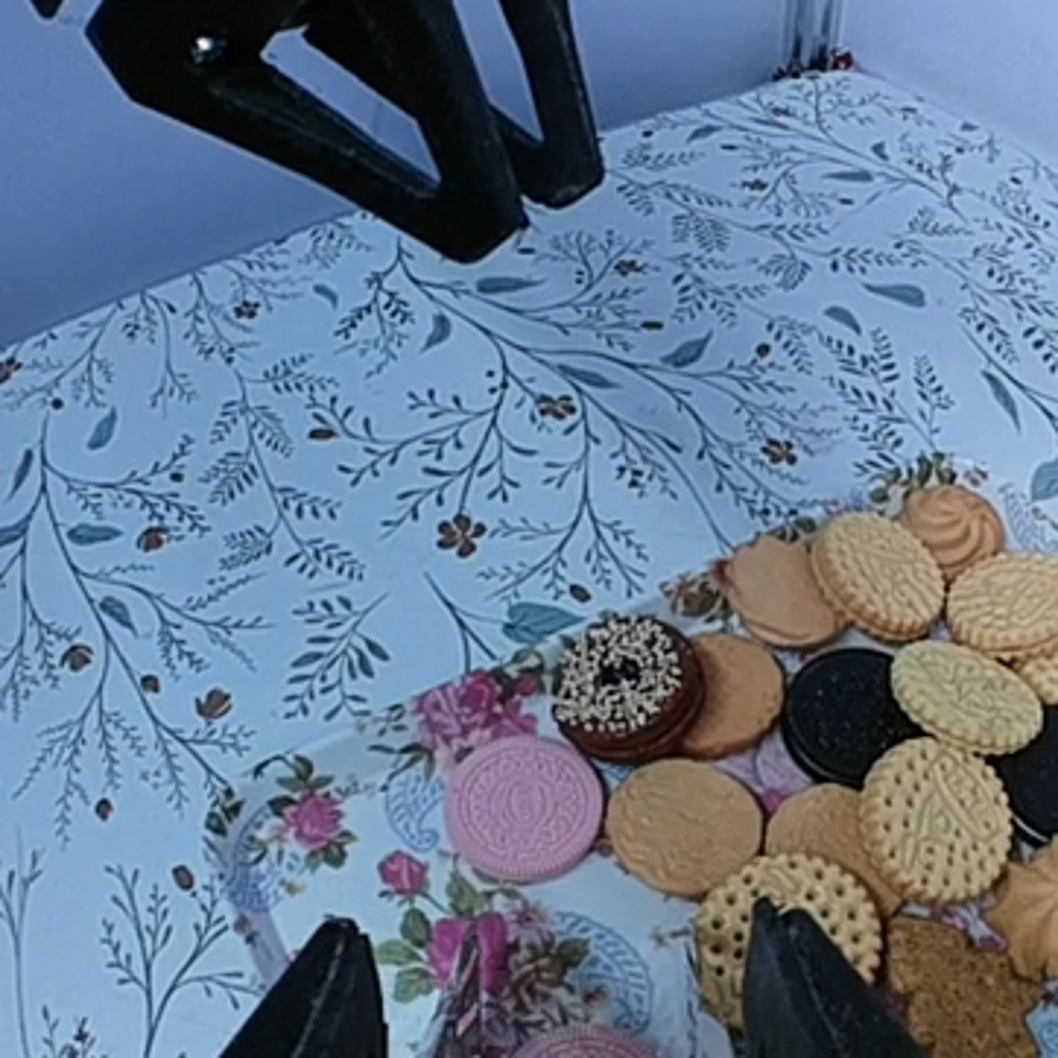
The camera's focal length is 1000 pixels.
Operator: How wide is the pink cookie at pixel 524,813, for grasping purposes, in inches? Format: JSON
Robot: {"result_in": 1.7}
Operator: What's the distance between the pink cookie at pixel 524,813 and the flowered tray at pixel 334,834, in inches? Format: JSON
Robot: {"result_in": 2.2}
